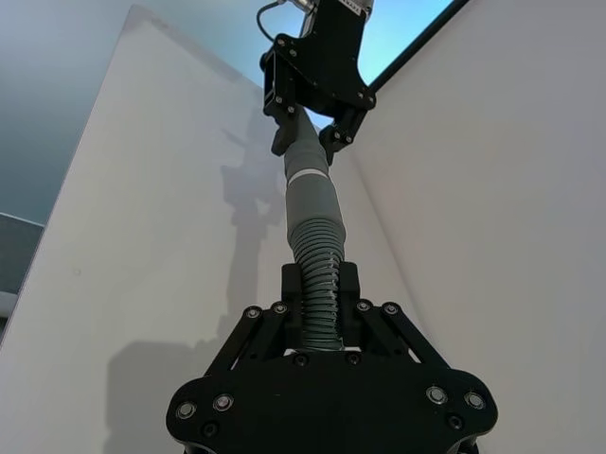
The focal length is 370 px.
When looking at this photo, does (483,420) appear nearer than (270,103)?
Yes

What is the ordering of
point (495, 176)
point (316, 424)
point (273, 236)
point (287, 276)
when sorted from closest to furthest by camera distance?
1. point (316, 424)
2. point (287, 276)
3. point (273, 236)
4. point (495, 176)

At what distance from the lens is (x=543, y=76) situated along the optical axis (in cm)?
60.8

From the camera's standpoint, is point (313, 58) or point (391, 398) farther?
point (313, 58)

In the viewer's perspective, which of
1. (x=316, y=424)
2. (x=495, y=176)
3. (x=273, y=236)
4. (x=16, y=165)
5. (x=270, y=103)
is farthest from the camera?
(x=16, y=165)

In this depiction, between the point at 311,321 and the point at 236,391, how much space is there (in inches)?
2.35

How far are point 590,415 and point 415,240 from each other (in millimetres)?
363

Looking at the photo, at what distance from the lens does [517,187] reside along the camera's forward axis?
23.07 inches

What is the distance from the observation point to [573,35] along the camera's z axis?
0.59m

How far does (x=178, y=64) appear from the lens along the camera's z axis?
1.835ft

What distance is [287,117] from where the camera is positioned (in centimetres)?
24.9

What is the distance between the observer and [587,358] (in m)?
0.45

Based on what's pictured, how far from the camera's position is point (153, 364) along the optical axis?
254mm

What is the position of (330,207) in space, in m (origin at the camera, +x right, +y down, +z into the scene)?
(0.014, -0.010, 0.195)

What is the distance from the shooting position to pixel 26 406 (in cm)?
18.7

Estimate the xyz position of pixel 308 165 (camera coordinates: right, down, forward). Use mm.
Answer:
(2, -37, 226)

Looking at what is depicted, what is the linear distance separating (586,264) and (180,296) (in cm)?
50.2

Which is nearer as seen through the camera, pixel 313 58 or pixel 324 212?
pixel 324 212

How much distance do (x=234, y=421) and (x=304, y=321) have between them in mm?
67

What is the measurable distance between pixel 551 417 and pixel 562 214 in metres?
0.27

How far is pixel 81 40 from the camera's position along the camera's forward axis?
2.517 feet

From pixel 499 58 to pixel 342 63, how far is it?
1.863ft

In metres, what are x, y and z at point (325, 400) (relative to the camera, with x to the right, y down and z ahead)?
(0.006, 0.051, 0.109)
